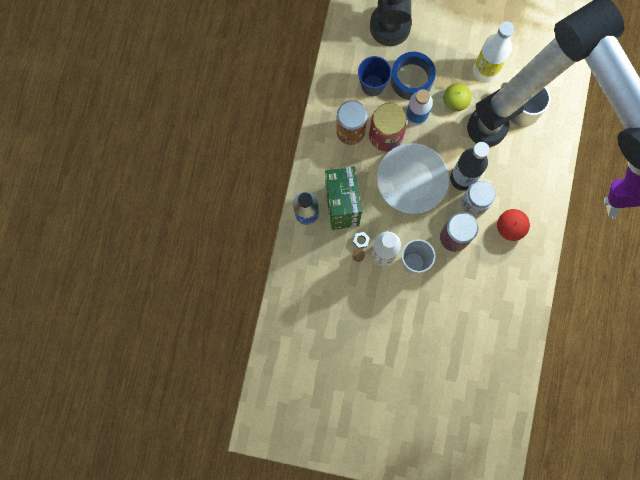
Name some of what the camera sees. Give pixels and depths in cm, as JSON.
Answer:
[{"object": "box", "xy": [343, 198], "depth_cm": 172.0}, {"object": "jar", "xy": [478, 198], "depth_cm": 177.4}]

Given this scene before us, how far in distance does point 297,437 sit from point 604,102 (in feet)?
5.469

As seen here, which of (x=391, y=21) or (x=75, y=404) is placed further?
(x=75, y=404)

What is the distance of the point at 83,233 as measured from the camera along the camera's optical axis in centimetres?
272.4

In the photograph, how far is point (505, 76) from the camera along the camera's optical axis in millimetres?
1924

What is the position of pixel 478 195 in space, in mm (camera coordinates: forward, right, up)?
(1776, 339, 95)

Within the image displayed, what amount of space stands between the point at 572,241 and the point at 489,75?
3.311 ft

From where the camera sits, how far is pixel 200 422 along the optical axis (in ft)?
8.579

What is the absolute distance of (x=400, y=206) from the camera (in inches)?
73.04

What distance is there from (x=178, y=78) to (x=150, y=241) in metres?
0.565

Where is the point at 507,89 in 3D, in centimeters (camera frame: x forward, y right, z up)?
(160.5, 36.2, 29.1)

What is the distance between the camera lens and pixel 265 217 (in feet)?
8.947

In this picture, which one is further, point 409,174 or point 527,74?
point 409,174

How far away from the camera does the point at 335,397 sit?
1801 millimetres

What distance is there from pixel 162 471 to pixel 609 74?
1.900m

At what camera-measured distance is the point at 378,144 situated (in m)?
1.855

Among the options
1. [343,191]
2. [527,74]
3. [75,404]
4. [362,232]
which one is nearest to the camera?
[527,74]

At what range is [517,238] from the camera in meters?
1.811
